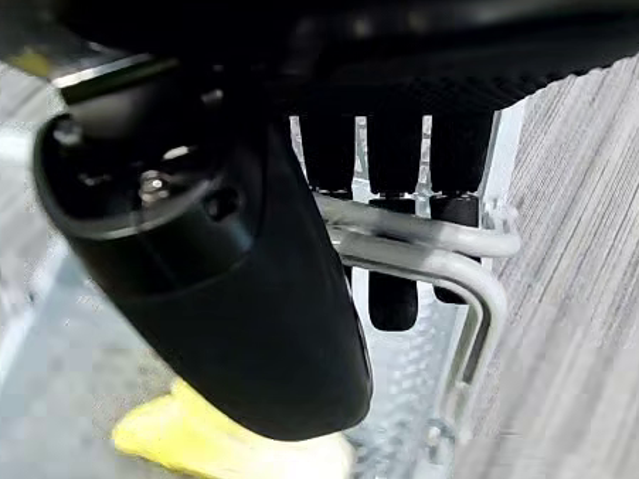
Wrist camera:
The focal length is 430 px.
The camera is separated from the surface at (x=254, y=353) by 2.7in.
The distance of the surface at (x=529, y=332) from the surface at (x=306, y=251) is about 26.4in.
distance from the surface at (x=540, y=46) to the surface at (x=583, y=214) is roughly 31.1in
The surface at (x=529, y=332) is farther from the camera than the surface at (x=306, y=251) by 22.3in.
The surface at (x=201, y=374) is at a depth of 2.7in.
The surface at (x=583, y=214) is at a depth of 28.0in.
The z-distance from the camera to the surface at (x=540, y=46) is 2.1in.
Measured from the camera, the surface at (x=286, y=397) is 3.0in away.
